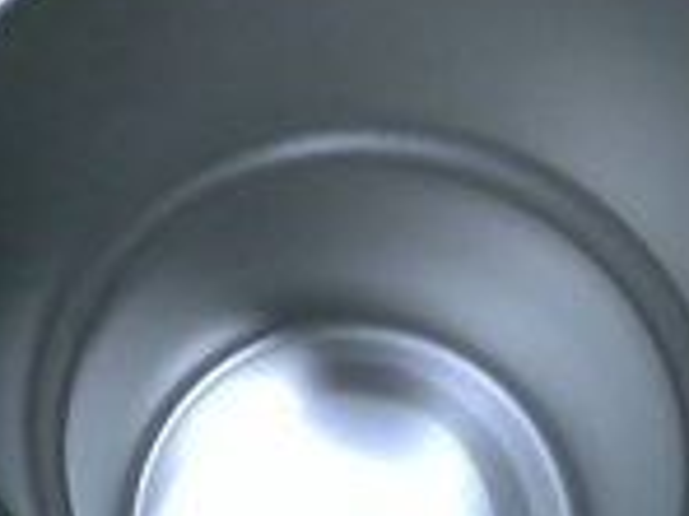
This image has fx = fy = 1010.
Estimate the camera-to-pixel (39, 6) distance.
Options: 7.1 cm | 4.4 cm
7.1 cm
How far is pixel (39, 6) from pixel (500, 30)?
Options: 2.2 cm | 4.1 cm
4.1 cm
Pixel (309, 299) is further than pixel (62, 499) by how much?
2.3 cm
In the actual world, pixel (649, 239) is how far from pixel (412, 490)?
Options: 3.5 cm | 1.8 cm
3.5 cm
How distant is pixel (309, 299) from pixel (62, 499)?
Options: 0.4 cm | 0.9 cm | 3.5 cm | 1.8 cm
3.5 cm
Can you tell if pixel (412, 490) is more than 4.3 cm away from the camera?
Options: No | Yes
Yes
